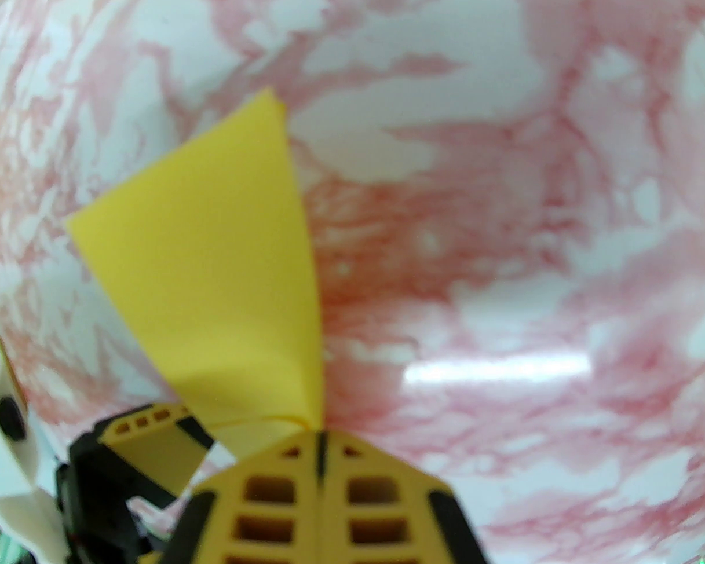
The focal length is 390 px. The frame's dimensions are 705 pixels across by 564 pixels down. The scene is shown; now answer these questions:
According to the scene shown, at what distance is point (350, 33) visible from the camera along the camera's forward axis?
0.104m

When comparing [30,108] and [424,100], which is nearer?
[424,100]

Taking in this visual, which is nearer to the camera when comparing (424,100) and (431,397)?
(424,100)

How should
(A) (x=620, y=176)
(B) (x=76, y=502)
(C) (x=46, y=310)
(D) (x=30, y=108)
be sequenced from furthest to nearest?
(C) (x=46, y=310) → (D) (x=30, y=108) → (B) (x=76, y=502) → (A) (x=620, y=176)

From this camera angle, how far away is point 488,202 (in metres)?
0.109

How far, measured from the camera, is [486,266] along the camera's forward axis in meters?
0.115

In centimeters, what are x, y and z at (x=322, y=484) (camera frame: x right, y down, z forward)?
(-0.5, 3.9, 6.6)

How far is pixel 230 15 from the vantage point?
11.4 centimetres

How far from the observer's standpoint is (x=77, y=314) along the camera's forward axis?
21.8cm

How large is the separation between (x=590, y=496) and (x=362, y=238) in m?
0.155

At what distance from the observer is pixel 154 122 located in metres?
0.142

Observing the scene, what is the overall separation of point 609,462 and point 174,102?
0.781ft

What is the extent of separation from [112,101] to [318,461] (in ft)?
0.604

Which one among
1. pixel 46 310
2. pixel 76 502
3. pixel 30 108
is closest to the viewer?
pixel 76 502

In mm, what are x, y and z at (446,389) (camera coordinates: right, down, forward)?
(35, 39, 134)

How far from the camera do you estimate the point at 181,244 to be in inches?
4.47

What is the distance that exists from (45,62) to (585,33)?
303 millimetres

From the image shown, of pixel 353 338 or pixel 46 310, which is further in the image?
pixel 46 310

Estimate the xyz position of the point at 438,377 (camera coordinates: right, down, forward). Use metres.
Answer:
(0.031, 0.034, 0.134)

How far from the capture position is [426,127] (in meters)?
0.108

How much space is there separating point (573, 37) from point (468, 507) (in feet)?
0.619

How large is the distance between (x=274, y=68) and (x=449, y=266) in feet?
0.293

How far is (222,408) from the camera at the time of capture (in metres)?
0.139
